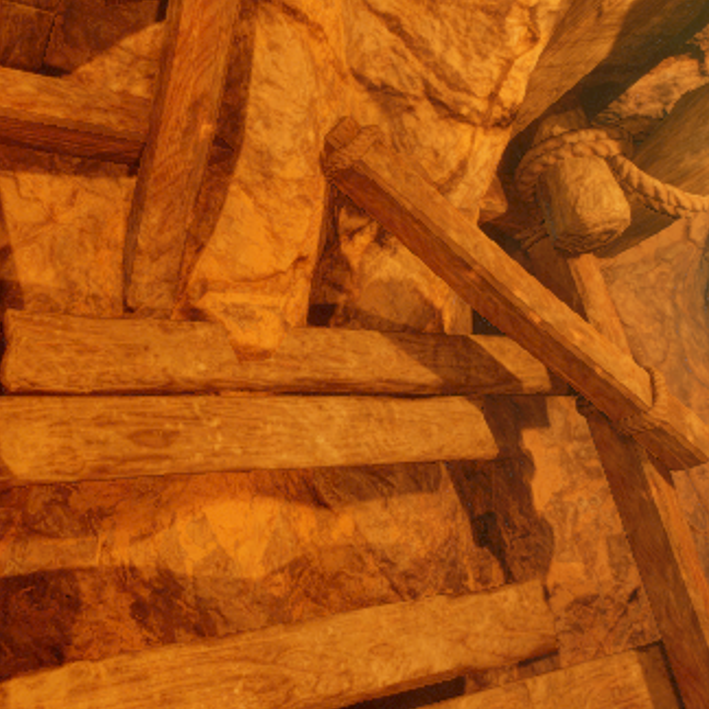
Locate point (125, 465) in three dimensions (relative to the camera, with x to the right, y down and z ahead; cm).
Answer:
(-67, 32, 200)

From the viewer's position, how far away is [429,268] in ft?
8.73

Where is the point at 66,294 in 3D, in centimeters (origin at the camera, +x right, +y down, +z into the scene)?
(-97, -20, 225)

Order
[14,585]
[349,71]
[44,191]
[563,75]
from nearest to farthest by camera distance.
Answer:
[14,585], [44,191], [349,71], [563,75]

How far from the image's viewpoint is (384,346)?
9.00ft

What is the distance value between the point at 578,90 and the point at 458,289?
123 cm

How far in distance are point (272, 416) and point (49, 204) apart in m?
1.03

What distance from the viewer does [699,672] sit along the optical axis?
272 cm

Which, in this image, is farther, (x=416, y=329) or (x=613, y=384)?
(x=416, y=329)

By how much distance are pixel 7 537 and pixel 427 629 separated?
4.47 feet

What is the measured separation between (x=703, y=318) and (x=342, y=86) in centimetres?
317

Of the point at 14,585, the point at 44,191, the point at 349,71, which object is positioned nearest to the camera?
the point at 14,585

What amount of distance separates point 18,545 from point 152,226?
1.08 metres

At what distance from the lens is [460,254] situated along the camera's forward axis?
2569mm

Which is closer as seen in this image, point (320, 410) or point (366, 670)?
point (366, 670)

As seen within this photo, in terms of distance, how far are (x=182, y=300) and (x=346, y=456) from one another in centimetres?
78

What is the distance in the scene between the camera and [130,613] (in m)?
2.24

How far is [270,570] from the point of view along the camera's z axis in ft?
7.83

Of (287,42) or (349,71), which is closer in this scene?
(287,42)

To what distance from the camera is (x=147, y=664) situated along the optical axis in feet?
5.99

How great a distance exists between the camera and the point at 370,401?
2.60 m

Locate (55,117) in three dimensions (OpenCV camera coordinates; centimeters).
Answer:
(-91, -72, 201)

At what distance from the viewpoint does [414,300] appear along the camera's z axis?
2.95 metres
